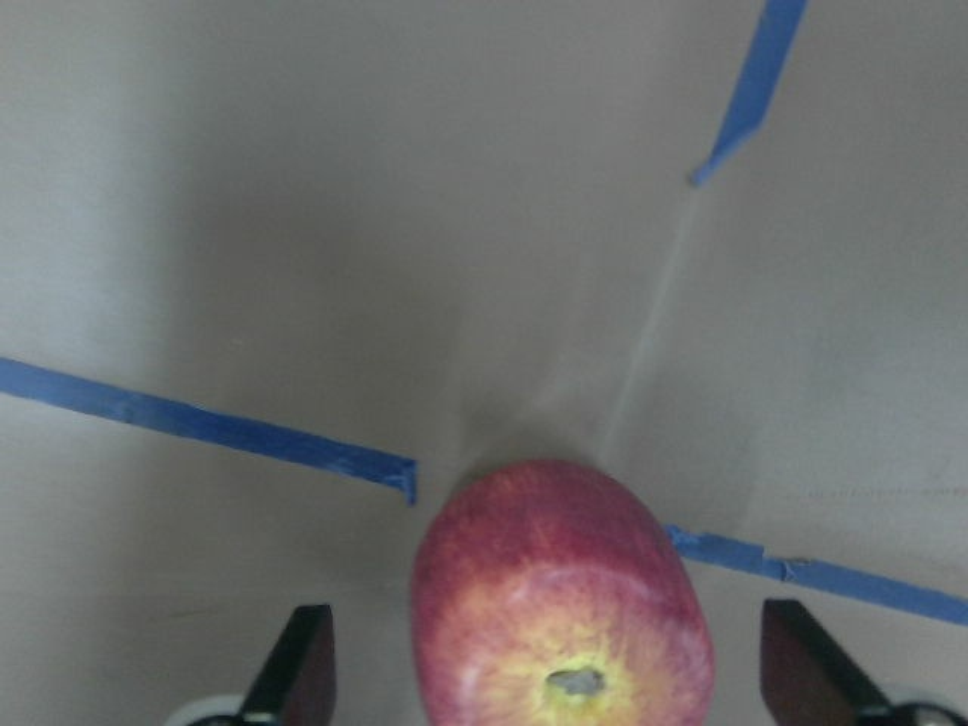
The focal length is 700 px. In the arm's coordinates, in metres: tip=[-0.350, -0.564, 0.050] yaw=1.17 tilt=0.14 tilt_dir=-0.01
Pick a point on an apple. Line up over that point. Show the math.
Apple: at (555, 613)
Where the gripper would land: (542, 617)
Offset right in the picture ≈ 0.001 m
Offset up in the picture ≈ 0.007 m
Picture right, in the arm's axes = (cos(yaw), sin(yaw)) = (cos(1.17), sin(1.17)) = (0.390, 0.921)
Picture up, in the arm's axes = (-sin(yaw), cos(yaw)) = (-0.921, 0.390)
Move = offset right × picture right + offset up × picture up = 0.001 × (0.390, 0.921) + 0.007 × (-0.921, 0.390) = (-0.006, 0.004) m
Goal = tip + move = (-0.350, -0.564) + (-0.006, 0.004) = (-0.356, -0.560) m
Distance to move = √((-0.006)² + 0.004²) = 0.007 m
Lined up before moving (within 0.02 m)? 0.007 < 0.02, so yes
